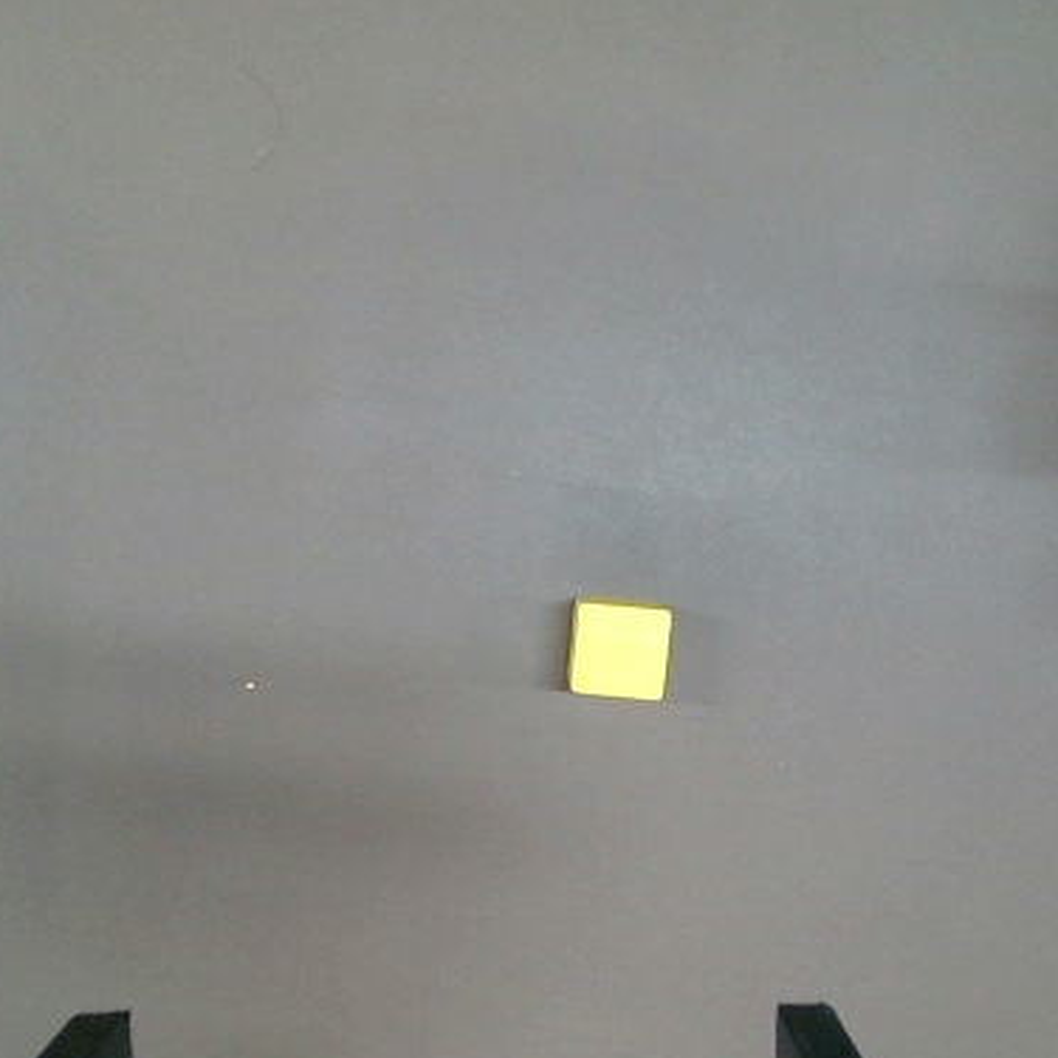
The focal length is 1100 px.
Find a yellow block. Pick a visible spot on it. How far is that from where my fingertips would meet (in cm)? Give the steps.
Where the fingertips would meet: at (457, 1028), depth ≈ 16.4 cm
Yellow block: at (619, 639), depth ≈ 58.5 cm
Ahead = object depth − fingertip depth = 58.5 − 16.4 = 42.1 cm
Right of the fingertips ≈ 5.9 cm
Down from the fingertips ≈ -5.5 cm
Distance = √(ahead² + right² + down²) = √(42.1² + 5.9² + (-5.5)²) = 42.9 cm
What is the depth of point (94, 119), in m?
0.602
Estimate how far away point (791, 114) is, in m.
0.602
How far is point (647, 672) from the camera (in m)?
0.585
